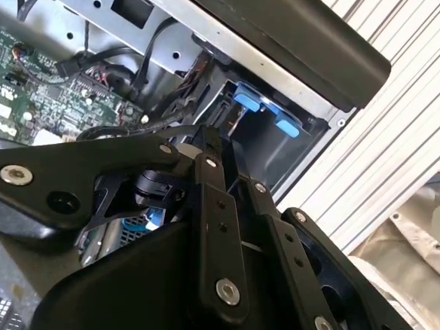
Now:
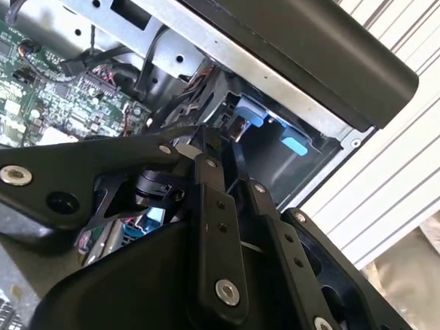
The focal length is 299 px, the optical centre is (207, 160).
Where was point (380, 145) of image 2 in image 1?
[357, 137]
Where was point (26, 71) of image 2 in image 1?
[18, 74]
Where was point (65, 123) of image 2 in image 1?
[58, 125]
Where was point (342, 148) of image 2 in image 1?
[329, 128]
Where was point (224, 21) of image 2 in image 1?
[226, 14]
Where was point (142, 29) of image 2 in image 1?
[141, 27]
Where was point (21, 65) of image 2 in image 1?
[13, 68]
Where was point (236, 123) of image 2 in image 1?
[233, 110]
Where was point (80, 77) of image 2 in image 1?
[73, 78]
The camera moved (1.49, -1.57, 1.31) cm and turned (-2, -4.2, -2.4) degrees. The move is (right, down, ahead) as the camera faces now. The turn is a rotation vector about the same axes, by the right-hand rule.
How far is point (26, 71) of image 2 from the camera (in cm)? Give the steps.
Same point in image 1: (18, 74)
Lens distortion: small
Corrected for the turn = (18, 74) rotated by (2, 4.2, 2.4) degrees = (49, 59)
Shift in x = 49 - 26 = 23 px
Pixels from centre = 49 - 207 = -158 px
Depth = (focal length · move right - pixels from centre · move ahead) / shift = (299 · 1.49 - (-158) · 1.31) / 23 = (445.51 - (-206.98)) / 23 = 652.49 / 23 = 28.4 cm
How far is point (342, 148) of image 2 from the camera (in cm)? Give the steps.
Same point in image 1: (329, 128)
Lens distortion: small
Corrected for the turn = (329, 128) rotated by (2, 4.2, 2.4) degrees = (358, 122)
Shift in y = 122 - 148 = -26 px
Pixels from centre = 122 - 160 = -38 px
Depth = (focal length · move down - pixels from centre · move ahead) / shift = (299 · (-1.57) - (-38) · 1.31) / (-26) = (-469.43 - (-49.78)) / (-26) = -419.65 / (-26) = 16.1 cm
